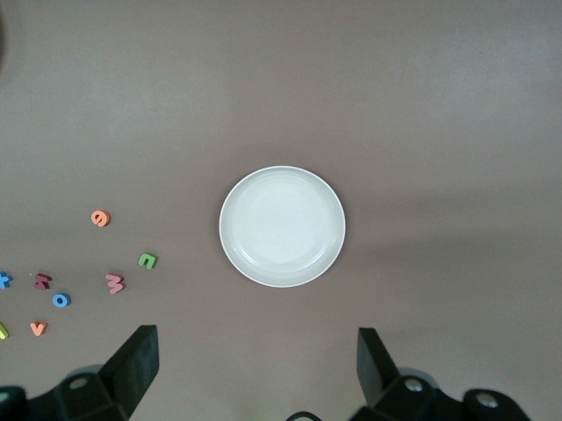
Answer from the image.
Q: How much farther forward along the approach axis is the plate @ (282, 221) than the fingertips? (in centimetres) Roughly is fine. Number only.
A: 39
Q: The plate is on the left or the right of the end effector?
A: right
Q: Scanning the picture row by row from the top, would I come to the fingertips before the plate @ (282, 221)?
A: no
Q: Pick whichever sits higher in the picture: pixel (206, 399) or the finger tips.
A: the finger tips
